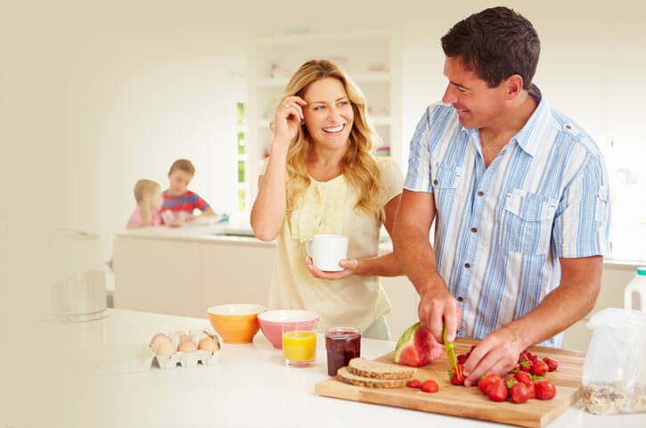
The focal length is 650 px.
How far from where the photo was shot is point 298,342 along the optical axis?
1.43 m

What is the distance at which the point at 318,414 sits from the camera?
116 cm

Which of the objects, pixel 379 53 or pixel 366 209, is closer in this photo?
pixel 366 209

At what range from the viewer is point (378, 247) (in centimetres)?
200

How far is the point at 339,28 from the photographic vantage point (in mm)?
4203

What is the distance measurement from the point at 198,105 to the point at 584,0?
8.53 feet

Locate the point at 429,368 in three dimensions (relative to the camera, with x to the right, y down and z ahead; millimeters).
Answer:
(219, 320, 1346)

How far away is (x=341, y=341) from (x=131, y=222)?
8.87 feet

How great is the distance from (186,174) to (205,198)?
624mm

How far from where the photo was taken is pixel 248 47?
4496 millimetres

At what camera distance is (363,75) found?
416 centimetres

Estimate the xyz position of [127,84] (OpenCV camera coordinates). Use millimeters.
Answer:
(-1408, -935, 4695)

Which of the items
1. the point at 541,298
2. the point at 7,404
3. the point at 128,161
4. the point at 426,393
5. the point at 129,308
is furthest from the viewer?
the point at 128,161

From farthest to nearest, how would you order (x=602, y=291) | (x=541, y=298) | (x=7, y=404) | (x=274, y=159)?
1. (x=602, y=291)
2. (x=274, y=159)
3. (x=541, y=298)
4. (x=7, y=404)

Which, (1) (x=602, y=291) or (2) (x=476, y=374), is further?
(1) (x=602, y=291)

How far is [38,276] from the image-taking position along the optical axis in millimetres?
509

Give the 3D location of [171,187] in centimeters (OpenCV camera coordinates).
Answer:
(-92, -16, 397)

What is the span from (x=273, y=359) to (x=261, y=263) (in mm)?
1817

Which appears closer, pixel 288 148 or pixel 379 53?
pixel 288 148

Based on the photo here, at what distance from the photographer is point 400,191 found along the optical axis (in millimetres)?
2016

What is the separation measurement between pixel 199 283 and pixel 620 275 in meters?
2.07

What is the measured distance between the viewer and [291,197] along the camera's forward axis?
2016 mm

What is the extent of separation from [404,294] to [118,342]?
1.61m
